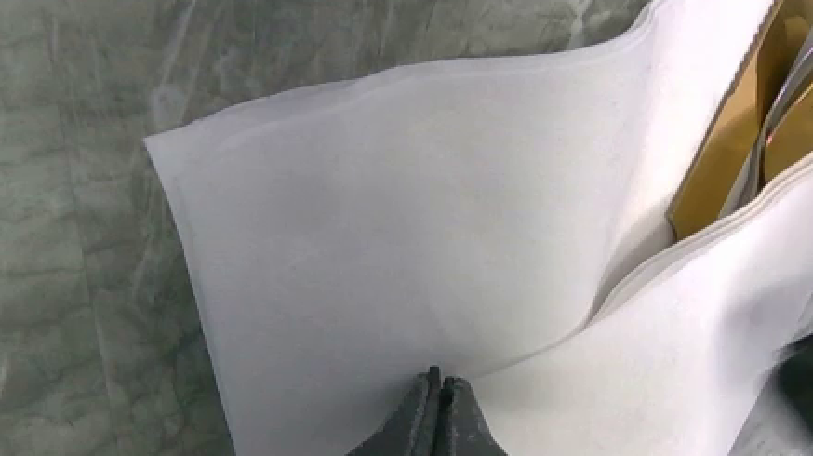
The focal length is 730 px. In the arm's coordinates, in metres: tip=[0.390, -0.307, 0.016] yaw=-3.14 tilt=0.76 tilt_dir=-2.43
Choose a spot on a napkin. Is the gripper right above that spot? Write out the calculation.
Napkin: pixel (451, 214)
Where the gripper would land: (430, 381)
Gap right in the picture ≈ 0.004 m
Gap up in the picture ≈ 0.036 m
Picture right, in the arm's axes = (cos(yaw), sin(yaw)) = (cos(-3.14), sin(-3.14)) = (-1.000, -0.002)
Picture up, in the arm's axes = (-sin(yaw), cos(yaw)) = (0.002, -1.000)
Move = gap right × picture right + gap up × picture up = 0.004 × (-1.000, -0.002) + 0.036 × (0.002, -1.000) = (-0.004, -0.036) m
Target = tip + move = (0.390, -0.307) + (-0.004, -0.036) = (0.386, -0.343) m
Length of the move = √((-0.004)² + (-0.036)²) = 0.036 m
Lined up (within 0.02 m)? 0.036 ≥ 0.02, so no
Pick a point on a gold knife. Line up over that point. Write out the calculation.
Gold knife: pixel (728, 142)
Where the gripper would land: (430, 381)
Gap right in the picture ≈ 0.079 m
Gap up in the picture ≈ 0.043 m
Picture right, in the arm's axes = (cos(yaw), sin(yaw)) = (cos(-3.14), sin(-3.14)) = (-1.000, -0.002)
Picture up, in the arm's axes = (-sin(yaw), cos(yaw)) = (0.002, -1.000)
Move = gap right × picture right + gap up × picture up = 0.079 × (-1.000, -0.002) + 0.043 × (0.002, -1.000) = (-0.079, -0.043) m
Target = tip + move = (0.390, -0.307) + (-0.079, -0.043) = (0.311, -0.350) m
Length of the move = √((-0.079)² + (-0.043)²) = 0.090 m
Lined up before moving (within 0.02 m)? 0.090 ≥ 0.02, so no
